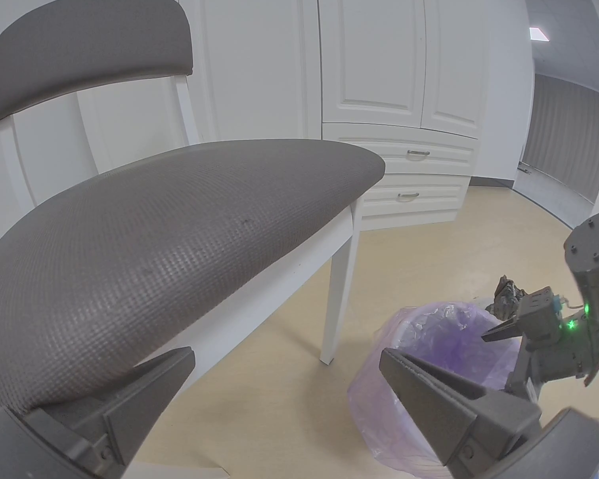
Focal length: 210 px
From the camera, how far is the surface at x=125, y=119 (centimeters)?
~45.3 centimeters
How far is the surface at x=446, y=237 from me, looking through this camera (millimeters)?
~852 millimeters
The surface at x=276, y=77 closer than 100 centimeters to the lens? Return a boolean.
True
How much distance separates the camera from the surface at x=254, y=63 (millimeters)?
~476 millimeters
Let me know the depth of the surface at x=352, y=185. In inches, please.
~5.8 inches
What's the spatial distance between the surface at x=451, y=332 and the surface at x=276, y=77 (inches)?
~28.9 inches
